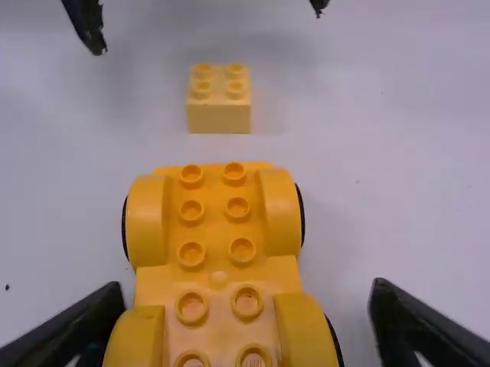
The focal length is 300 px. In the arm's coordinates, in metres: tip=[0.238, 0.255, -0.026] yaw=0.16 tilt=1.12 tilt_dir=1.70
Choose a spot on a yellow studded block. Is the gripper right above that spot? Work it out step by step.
Yellow studded block: pixel (218, 103)
Going straight down, the gripper lands at: (248, 296)
Error right in the picture ≈ -0.014 m
Error up in the picture ≈ 0.090 m
Picture right, in the arm's axes = (cos(yaw), sin(yaw)) = (cos(0.16), sin(0.16)) = (0.987, 0.159)
Picture up, in the arm's axes = (-sin(yaw), cos(yaw)) = (-0.159, 0.987)
Move = error right × picture right + error up × picture up = -0.014 × (0.987, 0.159) + 0.090 × (-0.159, 0.987) = (-0.028, 0.087) m
Goal = tip + move = (0.238, 0.255) + (-0.028, 0.087) = (0.210, 0.342) m
Distance to move = √((-0.028)² + 0.087²) = 0.091 m
Lined up (within 0.02 m)? 0.091 ≥ 0.02, so no
